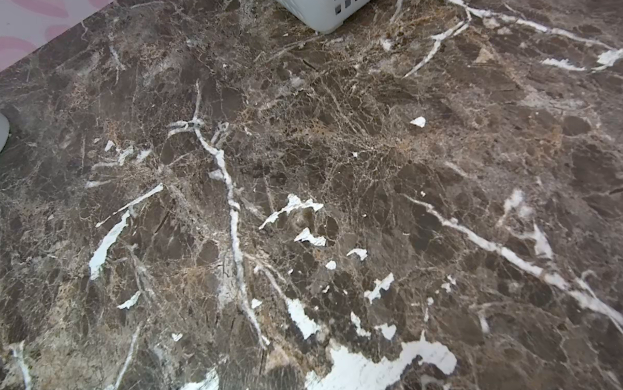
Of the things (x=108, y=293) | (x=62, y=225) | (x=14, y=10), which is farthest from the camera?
(x=14, y=10)

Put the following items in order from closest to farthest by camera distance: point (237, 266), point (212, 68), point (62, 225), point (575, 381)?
point (575, 381) → point (237, 266) → point (62, 225) → point (212, 68)

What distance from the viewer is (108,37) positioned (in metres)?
0.413

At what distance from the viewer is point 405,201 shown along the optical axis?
221 mm

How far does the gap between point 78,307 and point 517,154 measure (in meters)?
0.309

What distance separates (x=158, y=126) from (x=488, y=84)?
0.270 meters

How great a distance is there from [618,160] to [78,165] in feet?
1.331

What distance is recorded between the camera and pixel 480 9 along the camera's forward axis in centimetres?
27.8

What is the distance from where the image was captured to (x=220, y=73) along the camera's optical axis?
0.334 m

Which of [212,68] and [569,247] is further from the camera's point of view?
[212,68]

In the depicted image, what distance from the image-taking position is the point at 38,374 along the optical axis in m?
0.247

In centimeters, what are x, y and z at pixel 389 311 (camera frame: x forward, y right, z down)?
(19.3, 4.6, 6.2)

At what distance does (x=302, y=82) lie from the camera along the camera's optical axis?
0.298m

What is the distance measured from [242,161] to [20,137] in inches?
9.25

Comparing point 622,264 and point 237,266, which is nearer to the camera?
point 622,264

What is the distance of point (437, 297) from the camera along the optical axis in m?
0.188

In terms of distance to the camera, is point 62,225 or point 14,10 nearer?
point 62,225

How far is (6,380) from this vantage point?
253 mm

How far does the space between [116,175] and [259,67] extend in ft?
0.468

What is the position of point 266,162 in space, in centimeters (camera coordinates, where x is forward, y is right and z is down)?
(27.1, -3.1, -2.2)

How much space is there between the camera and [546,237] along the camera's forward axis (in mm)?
182

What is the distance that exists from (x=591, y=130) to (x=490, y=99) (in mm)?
67

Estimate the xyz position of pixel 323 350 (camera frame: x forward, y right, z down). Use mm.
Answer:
(195, 8, 82)
